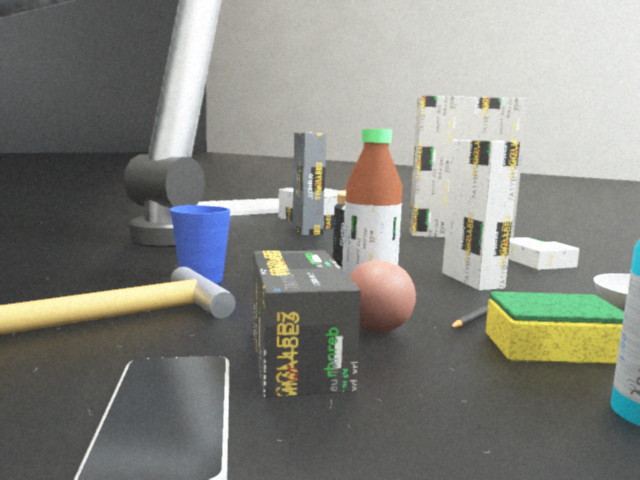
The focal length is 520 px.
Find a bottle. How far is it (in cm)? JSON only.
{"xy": [372, 204], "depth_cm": 52.2}
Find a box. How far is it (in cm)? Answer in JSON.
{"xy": [480, 212], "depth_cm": 62.7}
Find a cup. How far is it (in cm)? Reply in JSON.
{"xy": [201, 238], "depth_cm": 60.2}
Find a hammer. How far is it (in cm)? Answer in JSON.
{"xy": [118, 303], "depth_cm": 49.5}
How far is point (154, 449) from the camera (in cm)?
28.5
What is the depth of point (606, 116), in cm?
276.2
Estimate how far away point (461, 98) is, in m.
0.92
